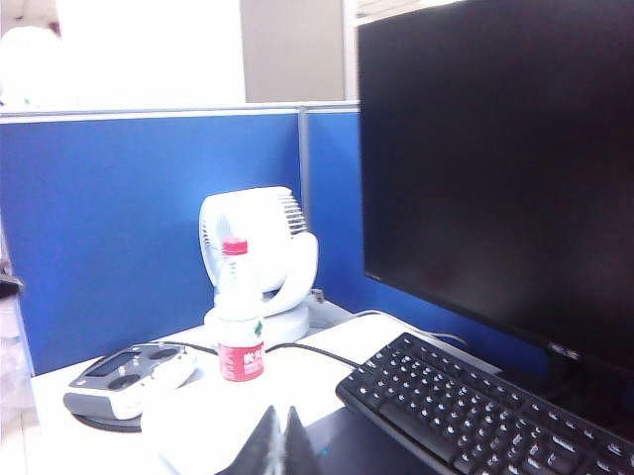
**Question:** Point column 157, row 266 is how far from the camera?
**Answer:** 88.5 centimeters

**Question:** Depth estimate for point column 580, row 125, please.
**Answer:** 40.0 centimeters

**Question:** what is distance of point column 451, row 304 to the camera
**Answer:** 57.5 centimeters

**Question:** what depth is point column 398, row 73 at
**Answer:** 55.0 centimeters

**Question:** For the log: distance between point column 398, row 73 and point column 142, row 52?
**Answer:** 163.2 centimeters

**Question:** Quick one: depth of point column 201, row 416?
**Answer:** 57.6 centimeters

